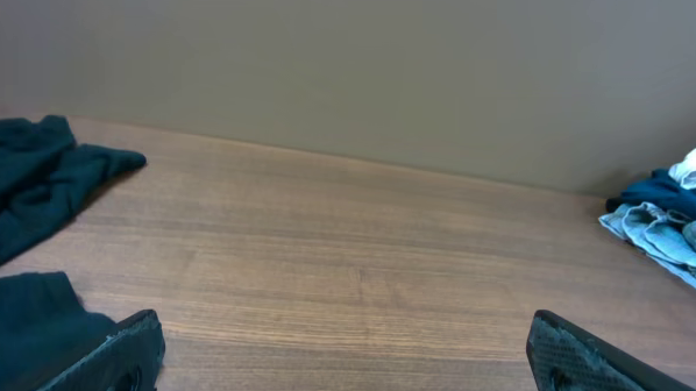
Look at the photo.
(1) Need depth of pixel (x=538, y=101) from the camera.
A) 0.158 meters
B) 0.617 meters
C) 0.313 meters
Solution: B) 0.617 meters
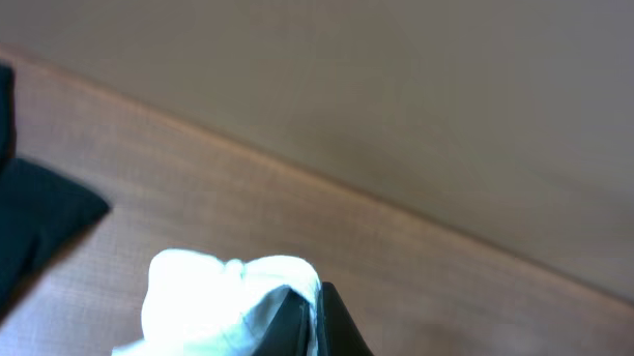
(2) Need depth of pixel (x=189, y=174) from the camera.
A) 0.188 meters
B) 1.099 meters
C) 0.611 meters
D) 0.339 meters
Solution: D) 0.339 meters
